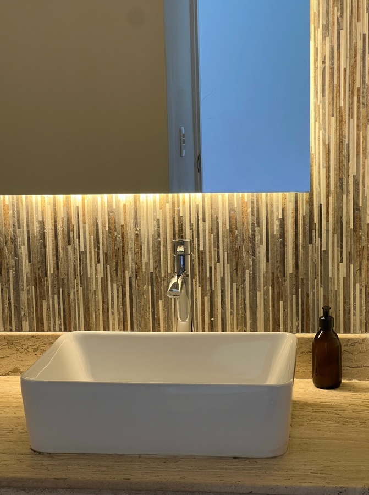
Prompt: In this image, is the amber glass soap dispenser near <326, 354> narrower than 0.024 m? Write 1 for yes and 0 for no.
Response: 0

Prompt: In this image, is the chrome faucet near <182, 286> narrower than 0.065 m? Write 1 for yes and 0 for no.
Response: 1

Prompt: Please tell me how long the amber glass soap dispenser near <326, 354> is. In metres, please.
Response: ~0.17 m.

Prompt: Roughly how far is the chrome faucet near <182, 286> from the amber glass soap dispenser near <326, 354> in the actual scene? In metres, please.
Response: ~0.32 m.

